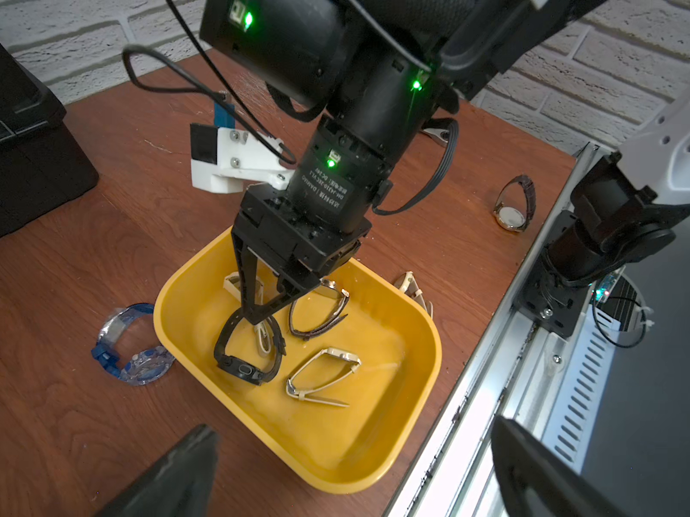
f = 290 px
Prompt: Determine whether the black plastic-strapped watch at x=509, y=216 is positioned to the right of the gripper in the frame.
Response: yes

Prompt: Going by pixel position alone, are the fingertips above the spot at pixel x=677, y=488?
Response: yes

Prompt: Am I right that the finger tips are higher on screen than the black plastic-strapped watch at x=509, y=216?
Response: no

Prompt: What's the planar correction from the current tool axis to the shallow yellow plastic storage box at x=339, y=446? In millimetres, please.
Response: left 18 mm, then down 174 mm

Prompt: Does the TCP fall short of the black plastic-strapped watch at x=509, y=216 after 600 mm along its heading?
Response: no

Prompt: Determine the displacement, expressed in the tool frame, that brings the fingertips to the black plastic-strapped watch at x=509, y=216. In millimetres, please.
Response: right 221 mm, then down 46 mm, then forward 346 mm

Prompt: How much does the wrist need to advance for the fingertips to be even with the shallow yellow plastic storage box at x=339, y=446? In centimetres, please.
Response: around 10.6 cm

